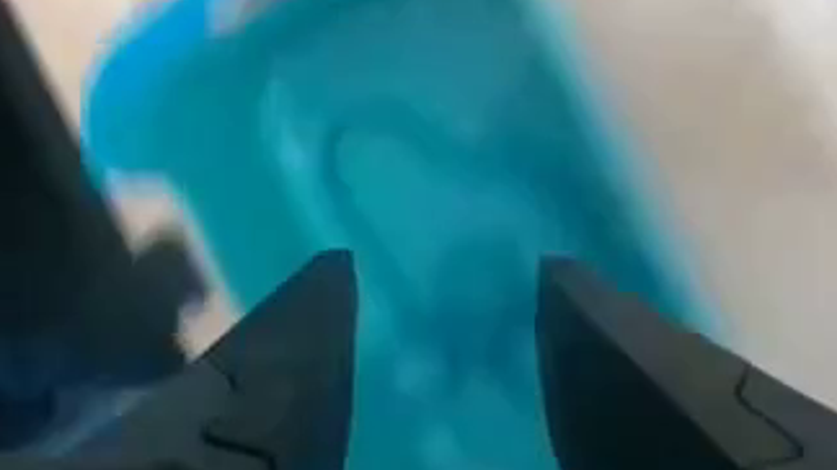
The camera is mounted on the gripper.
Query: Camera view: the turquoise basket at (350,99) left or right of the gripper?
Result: Left.
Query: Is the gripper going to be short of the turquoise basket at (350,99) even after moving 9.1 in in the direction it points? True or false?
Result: False.
